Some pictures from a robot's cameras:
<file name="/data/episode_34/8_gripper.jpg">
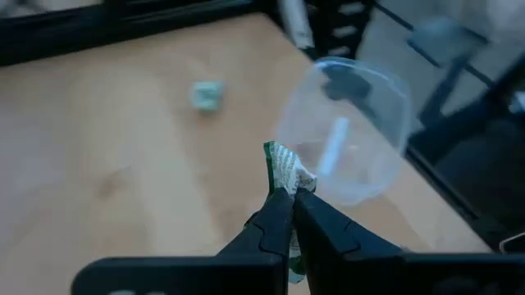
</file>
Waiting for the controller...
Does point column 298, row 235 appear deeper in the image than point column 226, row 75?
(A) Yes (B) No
B
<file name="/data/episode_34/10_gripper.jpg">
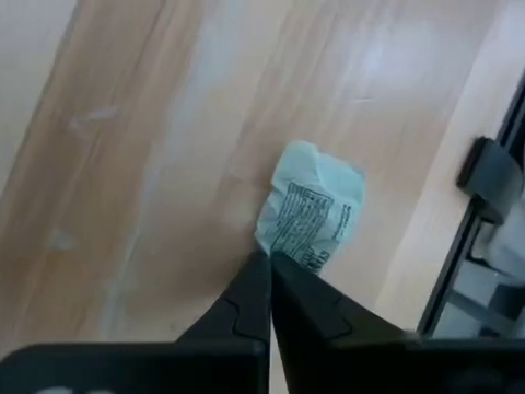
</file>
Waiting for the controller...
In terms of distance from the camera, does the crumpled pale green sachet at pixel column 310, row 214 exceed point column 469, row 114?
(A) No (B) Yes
A
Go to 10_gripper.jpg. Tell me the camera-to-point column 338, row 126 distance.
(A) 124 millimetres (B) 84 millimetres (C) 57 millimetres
A
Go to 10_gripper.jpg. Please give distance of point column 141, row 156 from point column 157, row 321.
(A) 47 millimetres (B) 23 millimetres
A
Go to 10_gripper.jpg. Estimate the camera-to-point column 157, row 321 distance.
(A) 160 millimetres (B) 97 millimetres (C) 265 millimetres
B
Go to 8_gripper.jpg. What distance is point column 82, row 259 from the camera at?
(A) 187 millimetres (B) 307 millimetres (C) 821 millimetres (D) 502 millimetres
A
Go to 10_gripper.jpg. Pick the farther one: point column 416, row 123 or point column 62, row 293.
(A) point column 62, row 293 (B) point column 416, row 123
B
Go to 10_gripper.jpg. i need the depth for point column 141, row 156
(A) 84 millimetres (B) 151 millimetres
A
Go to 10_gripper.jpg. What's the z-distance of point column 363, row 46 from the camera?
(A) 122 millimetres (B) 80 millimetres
A
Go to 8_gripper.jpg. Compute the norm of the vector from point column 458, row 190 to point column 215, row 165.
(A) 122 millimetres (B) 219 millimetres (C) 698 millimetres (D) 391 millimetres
B
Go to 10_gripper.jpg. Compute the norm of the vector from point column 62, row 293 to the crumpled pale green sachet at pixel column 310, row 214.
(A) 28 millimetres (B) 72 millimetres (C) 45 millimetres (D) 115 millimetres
B
